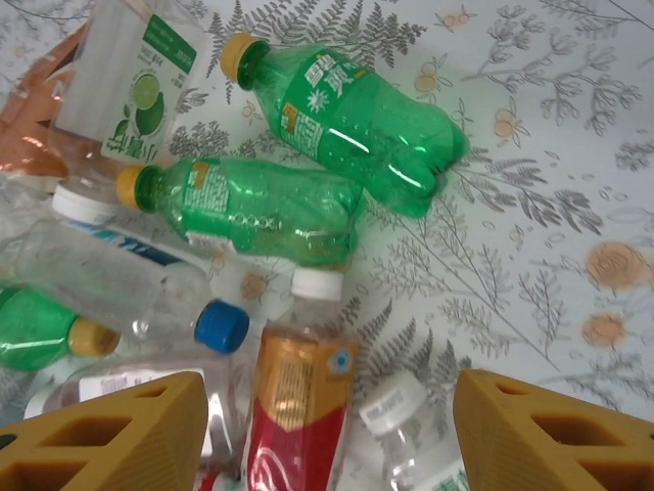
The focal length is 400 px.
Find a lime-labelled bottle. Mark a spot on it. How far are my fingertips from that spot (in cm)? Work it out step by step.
Where the fingertips would meet: at (330, 391), depth ~ 9.4 cm
Lime-labelled bottle: at (325, 104), depth ~ 21.4 cm
Ahead = object depth - fingertip depth = 21.4 - 9.4 = 12.0 cm
Right of the fingertips ~ -0.2 cm
Down from the fingertips ~ -10.8 cm
Distance = sqrt(ahead**2 + right**2 + down**2) = sqrt(12.0**2 + (-0.2)**2 + (-10.8)**2) = 16.1 cm
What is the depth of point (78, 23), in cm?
32.8
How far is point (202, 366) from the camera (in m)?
0.249
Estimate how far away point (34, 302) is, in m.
0.274
